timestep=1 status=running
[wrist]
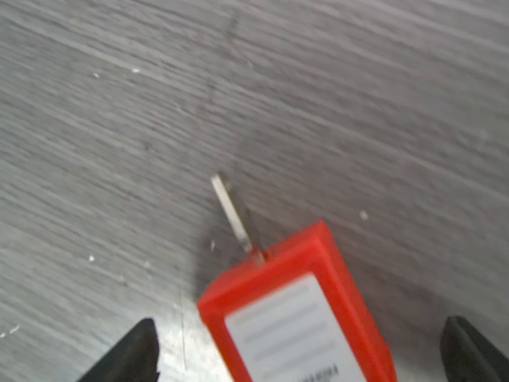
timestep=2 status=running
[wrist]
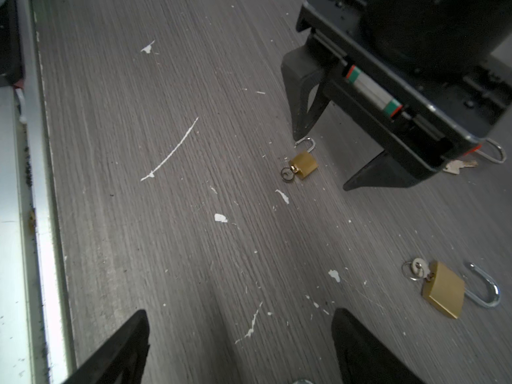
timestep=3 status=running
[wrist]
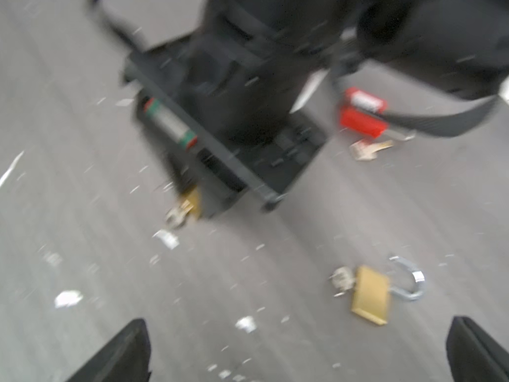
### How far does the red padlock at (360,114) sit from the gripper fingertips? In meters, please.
0.269

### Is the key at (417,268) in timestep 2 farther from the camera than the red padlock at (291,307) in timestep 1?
yep

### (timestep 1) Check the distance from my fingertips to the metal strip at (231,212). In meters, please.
0.040

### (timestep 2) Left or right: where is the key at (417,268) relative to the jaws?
right

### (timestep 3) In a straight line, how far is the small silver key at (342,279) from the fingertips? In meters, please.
0.180

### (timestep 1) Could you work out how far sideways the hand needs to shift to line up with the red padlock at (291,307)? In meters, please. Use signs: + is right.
-0.002

